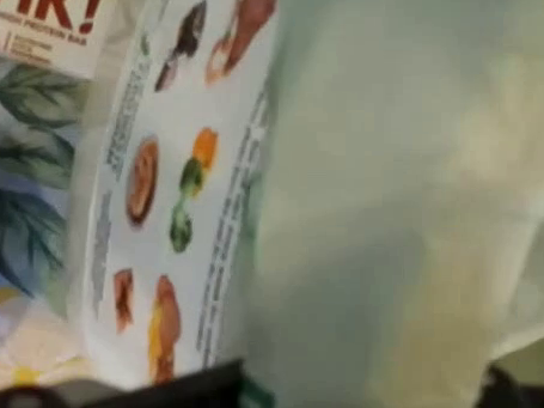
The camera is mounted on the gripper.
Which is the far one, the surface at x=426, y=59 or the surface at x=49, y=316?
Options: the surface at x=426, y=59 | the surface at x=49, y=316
the surface at x=49, y=316
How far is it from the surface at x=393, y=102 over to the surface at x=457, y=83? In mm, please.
8 mm
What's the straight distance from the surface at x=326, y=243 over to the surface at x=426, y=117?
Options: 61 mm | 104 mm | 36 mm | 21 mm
21 mm
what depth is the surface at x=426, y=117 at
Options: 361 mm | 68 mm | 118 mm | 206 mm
118 mm
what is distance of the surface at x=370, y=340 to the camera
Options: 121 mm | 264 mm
121 mm
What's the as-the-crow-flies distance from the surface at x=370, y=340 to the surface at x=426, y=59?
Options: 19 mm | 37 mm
37 mm
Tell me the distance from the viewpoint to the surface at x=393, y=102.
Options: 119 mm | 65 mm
119 mm
